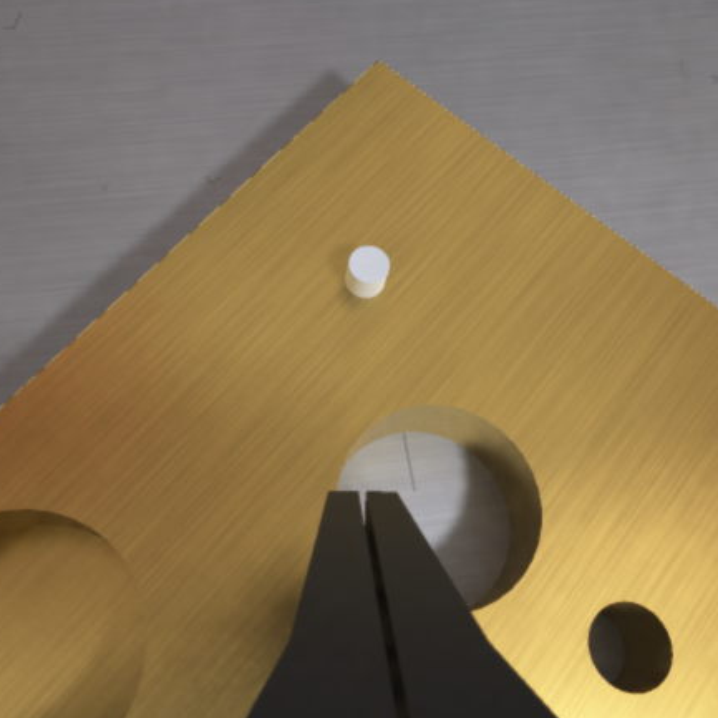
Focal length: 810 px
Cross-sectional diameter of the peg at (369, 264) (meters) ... 0.009
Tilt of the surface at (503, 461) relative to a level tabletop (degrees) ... 90
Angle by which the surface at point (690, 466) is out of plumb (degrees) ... 90
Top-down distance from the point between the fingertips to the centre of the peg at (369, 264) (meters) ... 0.066
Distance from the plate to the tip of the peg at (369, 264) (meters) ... 0.008
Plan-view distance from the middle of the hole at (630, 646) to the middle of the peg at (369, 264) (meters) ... 0.095
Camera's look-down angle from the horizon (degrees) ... 69
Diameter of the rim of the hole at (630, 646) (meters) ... 0.017
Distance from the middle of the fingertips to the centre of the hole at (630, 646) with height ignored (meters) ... 0.062
